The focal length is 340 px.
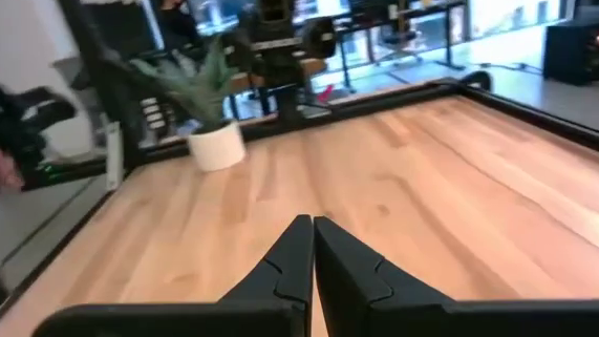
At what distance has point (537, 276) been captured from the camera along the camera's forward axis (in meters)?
0.284

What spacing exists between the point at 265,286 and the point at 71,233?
0.582 metres

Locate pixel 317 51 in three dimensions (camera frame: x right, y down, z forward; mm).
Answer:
(28, -183, 539)

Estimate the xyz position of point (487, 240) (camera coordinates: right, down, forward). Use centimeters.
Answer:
(18.2, 7.0, 33.2)

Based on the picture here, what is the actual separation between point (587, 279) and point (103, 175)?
0.821 metres

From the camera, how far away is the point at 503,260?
30.7cm

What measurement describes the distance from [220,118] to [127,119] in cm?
22.6

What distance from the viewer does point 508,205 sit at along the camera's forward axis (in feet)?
1.230

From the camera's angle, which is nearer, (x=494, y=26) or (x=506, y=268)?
(x=506, y=268)

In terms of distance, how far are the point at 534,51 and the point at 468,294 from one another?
14.779 ft

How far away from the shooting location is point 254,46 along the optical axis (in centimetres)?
54.3

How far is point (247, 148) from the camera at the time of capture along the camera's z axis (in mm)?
717

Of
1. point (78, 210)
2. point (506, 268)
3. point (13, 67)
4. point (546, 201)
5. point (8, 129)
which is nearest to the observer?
point (506, 268)

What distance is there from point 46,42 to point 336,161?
3517 mm

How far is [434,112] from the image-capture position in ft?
2.232

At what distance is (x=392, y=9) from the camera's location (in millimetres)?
3959

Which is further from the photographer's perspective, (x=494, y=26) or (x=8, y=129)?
(x=494, y=26)

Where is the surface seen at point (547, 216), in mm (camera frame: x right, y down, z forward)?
(249, 49, 346)

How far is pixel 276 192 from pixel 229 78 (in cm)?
24.7

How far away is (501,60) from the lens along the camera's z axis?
152.39 inches

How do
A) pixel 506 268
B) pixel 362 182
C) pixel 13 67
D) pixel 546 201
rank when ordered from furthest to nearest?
pixel 13 67 → pixel 362 182 → pixel 546 201 → pixel 506 268

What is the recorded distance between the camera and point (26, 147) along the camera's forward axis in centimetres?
75.2

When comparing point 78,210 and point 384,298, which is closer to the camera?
point 384,298
